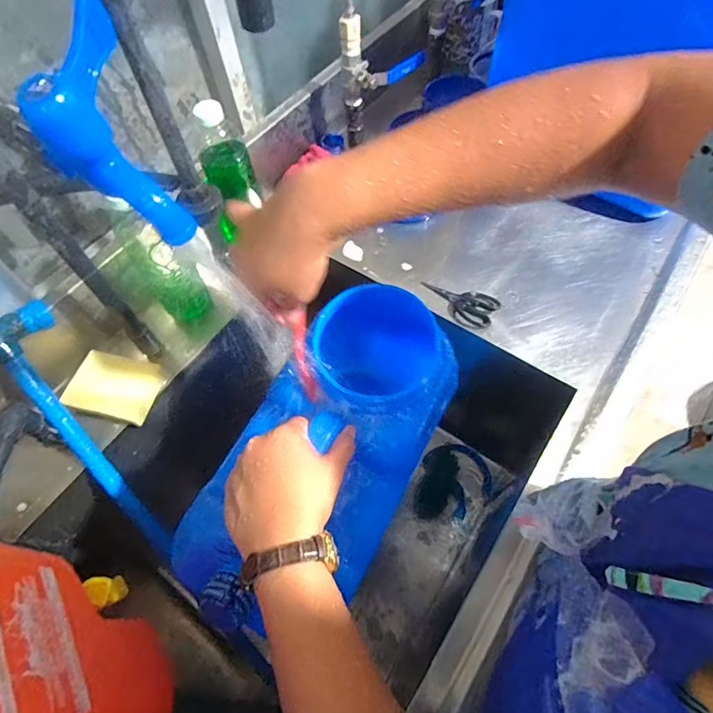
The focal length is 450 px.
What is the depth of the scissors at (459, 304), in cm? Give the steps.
Opposite edges: (424, 287), (499, 301)
Physical size parallel to the image plane ≈ 10.5 cm
Apparent size = √((499 − 424)² + (301 − 287)²) = 76 px
Depth = focal length × physical size / apparent size = 450 × 10.5 / 76 = 62.2 cm
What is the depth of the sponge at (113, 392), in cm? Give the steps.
Opposite edges: (72, 376), (156, 397)
Physical size parallel to the image plane ≈ 10.8 cm
Apparent size = √((156 − 72)² + (397 − 376)²) = 87 px
Depth = focal length × physical size / apparent size = 450 × 10.8 / 87 = 55.9 cm
